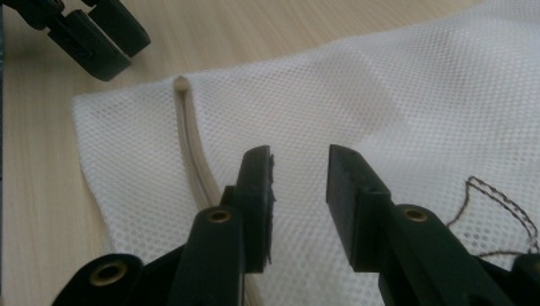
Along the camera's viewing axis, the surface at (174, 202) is 18.9 cm out.
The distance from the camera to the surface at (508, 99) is 22.8 cm.
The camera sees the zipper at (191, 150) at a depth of 21.0 cm.
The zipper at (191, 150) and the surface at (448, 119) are 20.1 cm apart.
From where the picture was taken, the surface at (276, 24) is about 29.8 cm away.
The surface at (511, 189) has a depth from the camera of 19.4 cm.
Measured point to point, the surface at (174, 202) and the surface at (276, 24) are 20.9 cm apart.
